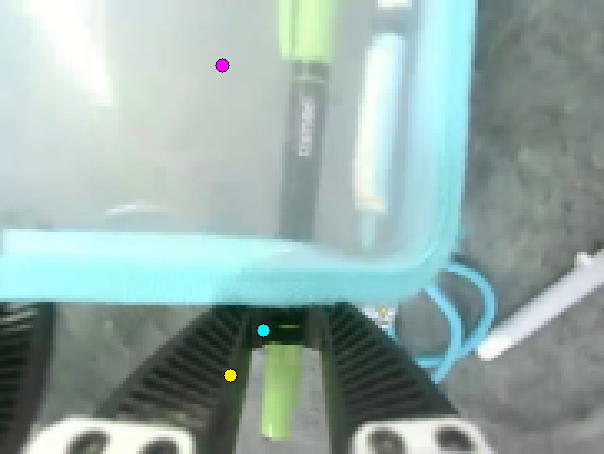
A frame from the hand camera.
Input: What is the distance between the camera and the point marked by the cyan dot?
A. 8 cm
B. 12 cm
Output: B.
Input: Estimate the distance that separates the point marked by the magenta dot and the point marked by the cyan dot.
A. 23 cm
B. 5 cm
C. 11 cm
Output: C.
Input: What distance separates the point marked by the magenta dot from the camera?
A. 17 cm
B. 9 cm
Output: A.
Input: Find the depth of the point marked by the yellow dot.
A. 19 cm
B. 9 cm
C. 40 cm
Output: B.
